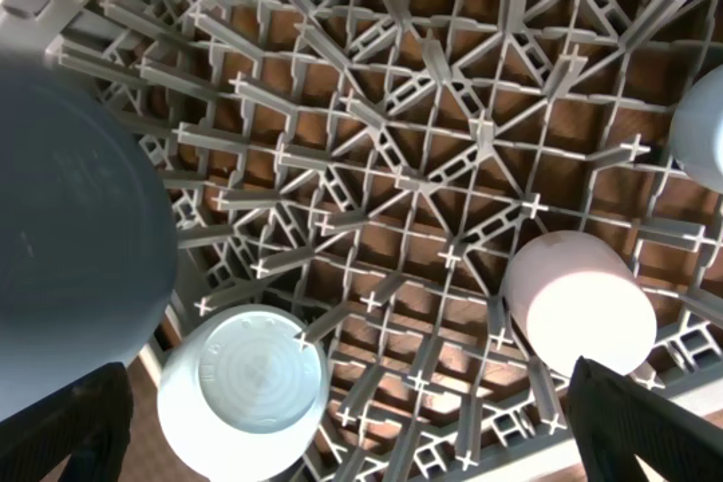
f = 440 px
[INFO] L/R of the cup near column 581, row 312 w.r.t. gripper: right
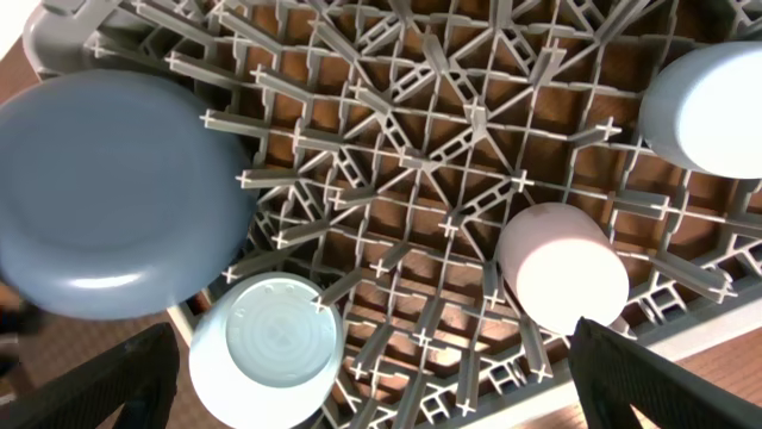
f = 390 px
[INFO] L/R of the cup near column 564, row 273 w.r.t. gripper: right
